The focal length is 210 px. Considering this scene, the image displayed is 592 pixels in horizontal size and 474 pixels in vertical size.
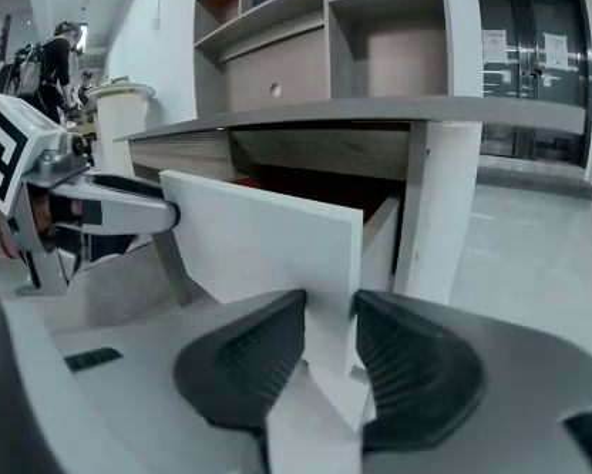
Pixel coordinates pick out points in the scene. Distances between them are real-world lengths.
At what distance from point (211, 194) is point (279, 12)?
1.106ft

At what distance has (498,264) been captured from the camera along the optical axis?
1.913 ft

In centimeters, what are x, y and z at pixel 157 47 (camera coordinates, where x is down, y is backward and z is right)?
(-76.8, -64.3, -65.3)

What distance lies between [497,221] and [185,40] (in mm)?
1518

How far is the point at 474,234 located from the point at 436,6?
0.908 meters

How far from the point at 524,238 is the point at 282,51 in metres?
1.134

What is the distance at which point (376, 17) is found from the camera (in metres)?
0.184

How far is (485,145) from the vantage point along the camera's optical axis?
116.9cm

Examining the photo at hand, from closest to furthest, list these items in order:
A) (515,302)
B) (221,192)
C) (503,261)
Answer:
(221,192) → (515,302) → (503,261)

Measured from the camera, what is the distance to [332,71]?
23.6 centimetres

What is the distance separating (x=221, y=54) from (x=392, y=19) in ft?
1.273

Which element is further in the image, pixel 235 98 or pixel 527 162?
pixel 527 162

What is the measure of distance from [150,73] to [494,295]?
162.9 centimetres

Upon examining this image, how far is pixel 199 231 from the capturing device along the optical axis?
148 millimetres

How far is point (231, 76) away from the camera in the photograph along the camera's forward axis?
427 mm

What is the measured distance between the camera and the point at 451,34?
0.135 m

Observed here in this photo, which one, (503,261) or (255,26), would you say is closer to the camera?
(255,26)

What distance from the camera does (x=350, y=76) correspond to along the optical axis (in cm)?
26.2

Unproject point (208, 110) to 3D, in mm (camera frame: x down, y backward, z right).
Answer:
(-298, -458, -226)

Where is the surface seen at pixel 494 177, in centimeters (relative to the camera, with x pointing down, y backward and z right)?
(-36.4, -113.0, 143.7)

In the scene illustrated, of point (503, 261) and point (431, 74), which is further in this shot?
point (503, 261)

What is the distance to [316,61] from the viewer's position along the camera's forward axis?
0.962ft

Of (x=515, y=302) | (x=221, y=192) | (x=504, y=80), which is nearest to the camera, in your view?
(x=221, y=192)
